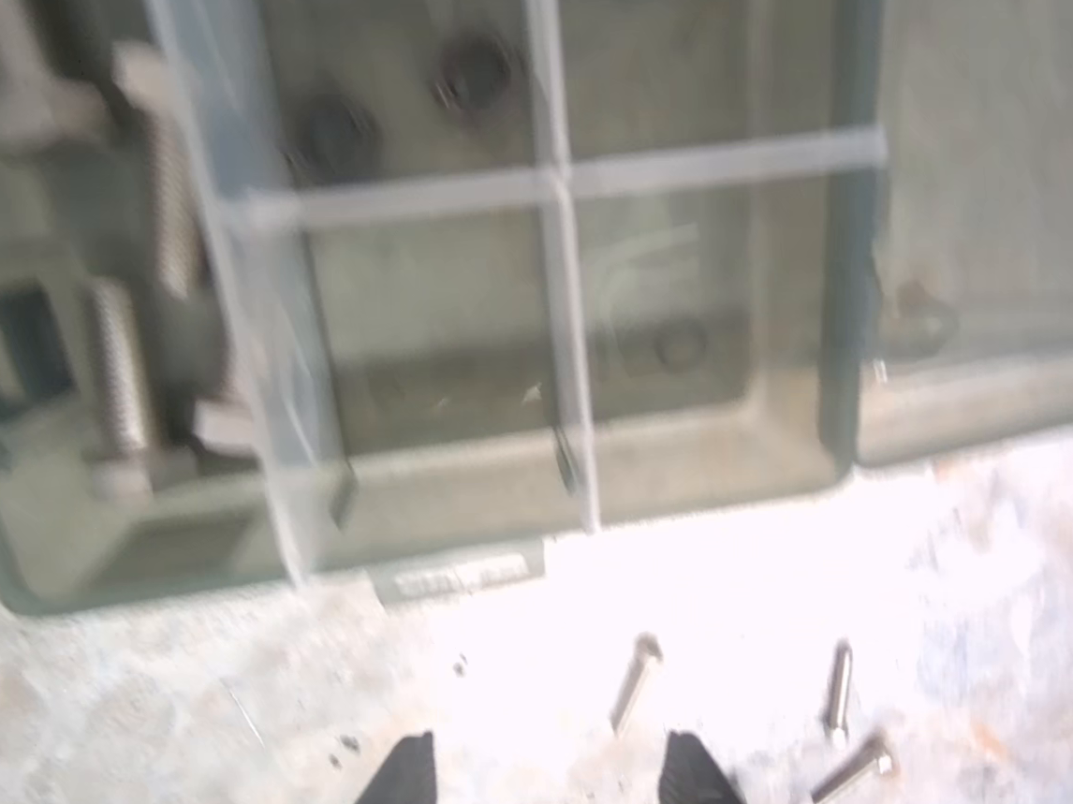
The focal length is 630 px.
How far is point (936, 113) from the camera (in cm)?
17.6
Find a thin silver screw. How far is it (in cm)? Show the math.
Position in the image: (845, 653)
Edge pixels: (834, 742), (840, 641)
Size in the image = sqrt((840 - 834)^2 + (742 - 641)^2) = 101 px
Physical size: about 3.9 cm
Depth = focal length * physical size / size in the image = 630 * 3.9 / 101 = 24.3 cm
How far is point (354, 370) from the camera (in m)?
0.18
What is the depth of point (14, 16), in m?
0.13
